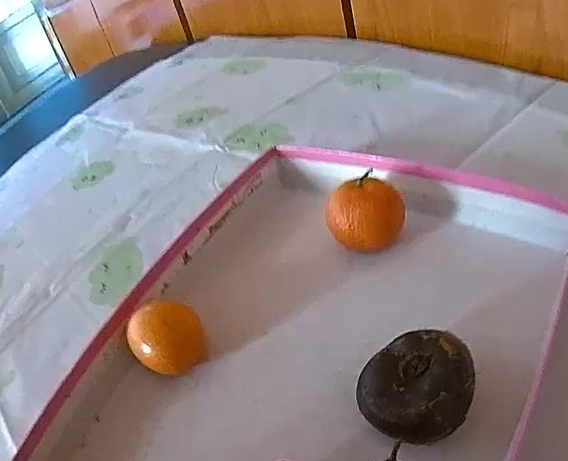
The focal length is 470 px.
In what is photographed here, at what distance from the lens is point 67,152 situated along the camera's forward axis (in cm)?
54.2

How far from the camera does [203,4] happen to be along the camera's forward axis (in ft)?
2.389

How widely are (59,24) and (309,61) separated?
1.088 meters

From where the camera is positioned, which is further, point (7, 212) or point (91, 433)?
point (7, 212)

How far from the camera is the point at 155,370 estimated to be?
0.209 m

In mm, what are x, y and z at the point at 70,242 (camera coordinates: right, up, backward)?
(-178, 1, -365)

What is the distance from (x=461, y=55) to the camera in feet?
1.517

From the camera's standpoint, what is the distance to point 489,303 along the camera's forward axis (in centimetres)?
20.2

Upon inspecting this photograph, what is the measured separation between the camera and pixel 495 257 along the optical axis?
0.221m

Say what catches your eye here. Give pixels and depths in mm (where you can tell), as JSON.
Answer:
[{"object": "shallow pink-rimmed cardboard tray", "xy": [540, 363]}, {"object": "dark stem", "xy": [393, 458]}, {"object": "dark wrinkled round fruit", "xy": [415, 397], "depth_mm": 152}]

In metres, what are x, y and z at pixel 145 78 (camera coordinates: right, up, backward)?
(-0.212, 0.239, -0.668)

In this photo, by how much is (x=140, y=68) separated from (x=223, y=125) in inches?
15.95

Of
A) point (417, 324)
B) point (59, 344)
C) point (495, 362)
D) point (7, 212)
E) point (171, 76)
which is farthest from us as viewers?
point (171, 76)

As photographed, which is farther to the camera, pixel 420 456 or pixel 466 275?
pixel 466 275

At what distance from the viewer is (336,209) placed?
236 mm

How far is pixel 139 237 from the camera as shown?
1.083 ft

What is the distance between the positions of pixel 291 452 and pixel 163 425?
0.066m

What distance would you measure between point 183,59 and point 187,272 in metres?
0.519
